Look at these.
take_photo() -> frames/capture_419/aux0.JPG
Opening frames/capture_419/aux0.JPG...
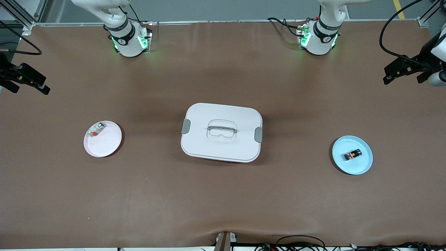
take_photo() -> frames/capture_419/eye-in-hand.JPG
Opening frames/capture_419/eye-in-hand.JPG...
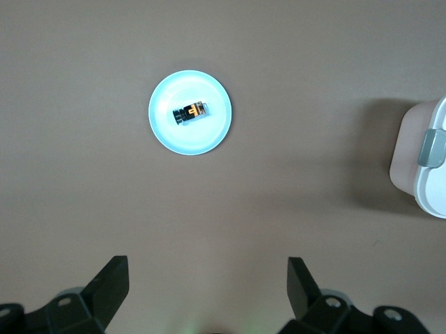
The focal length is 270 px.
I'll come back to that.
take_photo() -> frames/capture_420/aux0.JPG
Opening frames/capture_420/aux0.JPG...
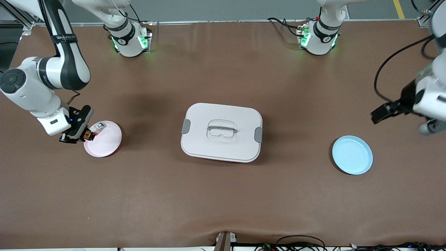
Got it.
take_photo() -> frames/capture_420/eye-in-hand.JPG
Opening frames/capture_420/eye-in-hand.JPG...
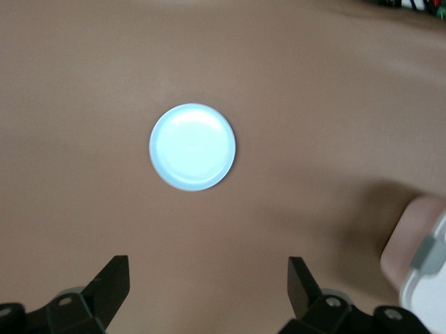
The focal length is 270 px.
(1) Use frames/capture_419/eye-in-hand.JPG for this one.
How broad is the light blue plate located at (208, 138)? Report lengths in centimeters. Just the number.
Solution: 18.5
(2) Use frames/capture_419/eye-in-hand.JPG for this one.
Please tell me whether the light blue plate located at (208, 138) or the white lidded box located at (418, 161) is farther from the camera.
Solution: light blue plate
